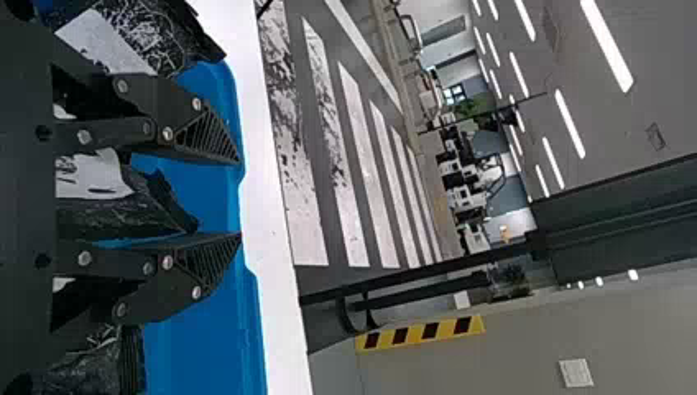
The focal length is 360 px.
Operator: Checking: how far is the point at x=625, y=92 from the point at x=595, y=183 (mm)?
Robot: around 3241 mm
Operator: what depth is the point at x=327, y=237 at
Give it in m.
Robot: around 2.361 m
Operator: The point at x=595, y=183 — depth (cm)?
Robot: around 137.5 cm
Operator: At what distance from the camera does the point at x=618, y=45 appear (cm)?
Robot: around 363.5 cm
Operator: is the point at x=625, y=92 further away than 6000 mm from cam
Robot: nope
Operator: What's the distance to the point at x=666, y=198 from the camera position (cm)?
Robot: around 120.6 cm
